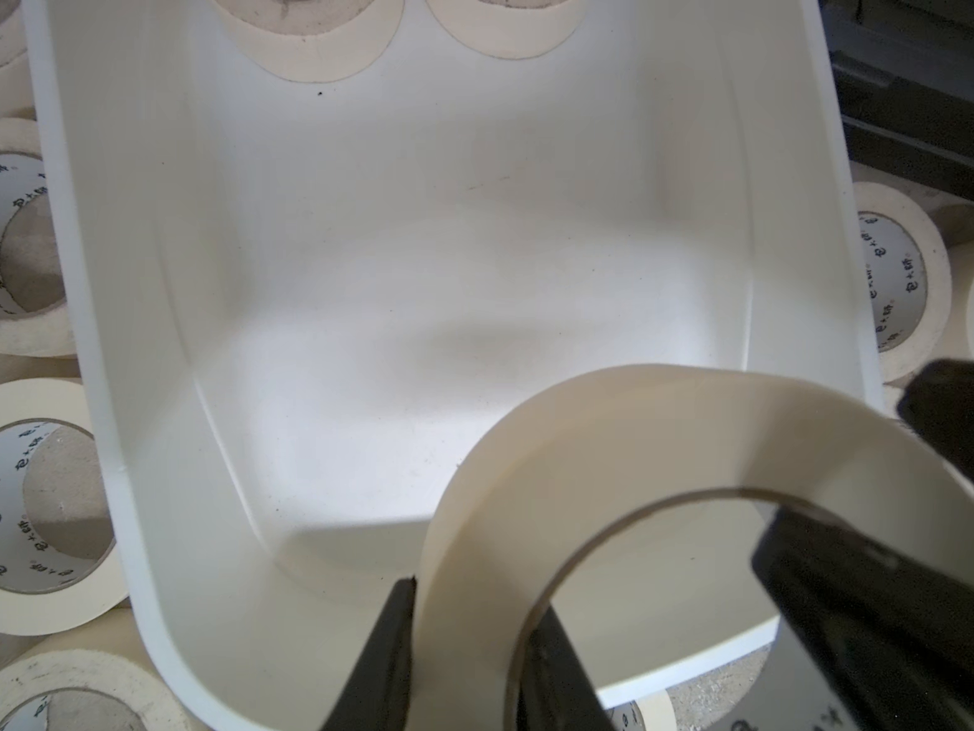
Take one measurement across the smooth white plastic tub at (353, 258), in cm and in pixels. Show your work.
Actual size ~ 32.5 cm
Edges: (86, 384), (860, 264)
Apparent size = sqrt((860 - 86)**2 + (384 - 264)**2) = 783 px
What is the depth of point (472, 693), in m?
0.07
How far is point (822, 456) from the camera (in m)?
0.07
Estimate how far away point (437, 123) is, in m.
0.26
